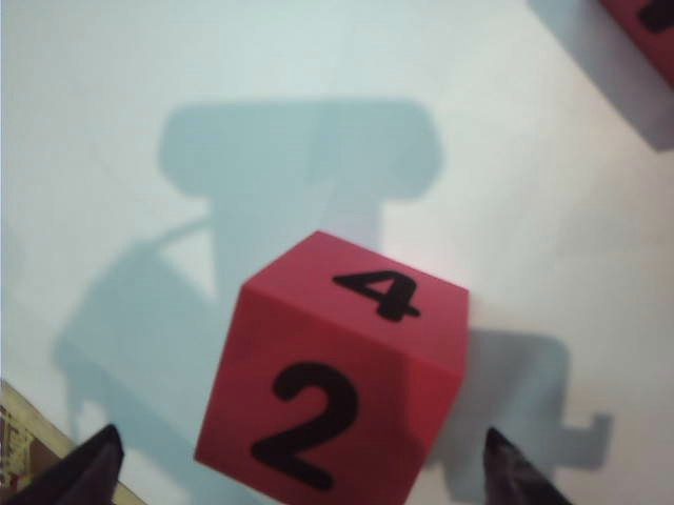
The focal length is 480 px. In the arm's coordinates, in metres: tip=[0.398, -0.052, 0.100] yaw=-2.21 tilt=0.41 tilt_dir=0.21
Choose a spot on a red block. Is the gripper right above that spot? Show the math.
Red block: at (332, 369)
Where the gripper would land: (319, 415)
Offset right in the image ≈ 0.003 m
Offset up in the image ≈ 0.011 m
Image right, in the arm's axes = (cos(yaw), sin(yaw)) = (cos(-2.21), sin(-2.21)) = (-0.597, -0.803)
Image up, in the arm's axes = (-sin(yaw), cos(yaw)) = (0.803, -0.597)
Move = offset right × image right + offset up × image up = 0.003 × (-0.597, -0.803) + 0.011 × (0.803, -0.597) = (0.007, -0.009) m
Target = tip + move = (0.398, -0.052) + (0.007, -0.009) = (0.405, -0.061) m
Length of the move = √(0.007² + (-0.009)²) = 0.011 m
Lined up (within 0.02 m)? 0.011 < 0.02, so yes
